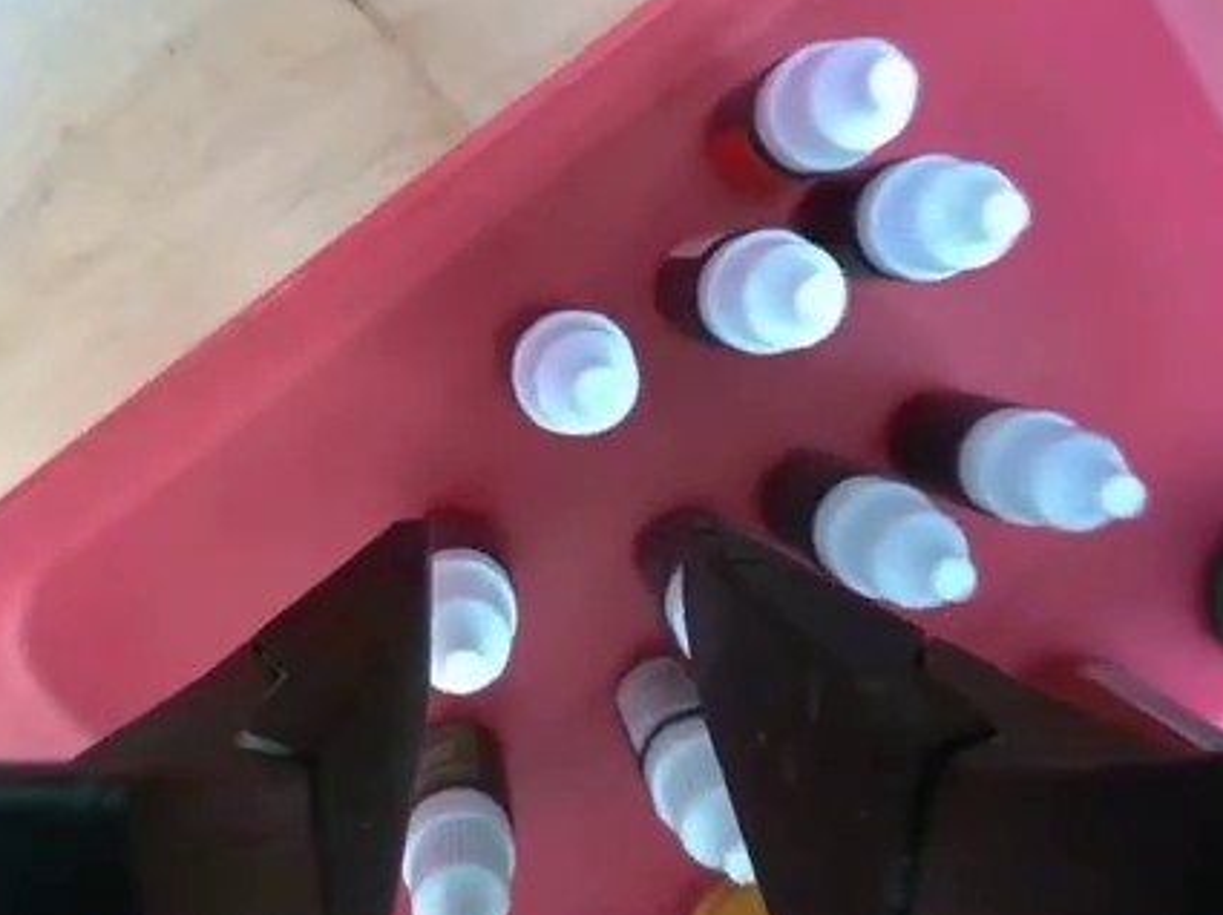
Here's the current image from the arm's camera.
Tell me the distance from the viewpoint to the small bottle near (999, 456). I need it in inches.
5.5 in
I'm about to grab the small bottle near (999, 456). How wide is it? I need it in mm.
17 mm
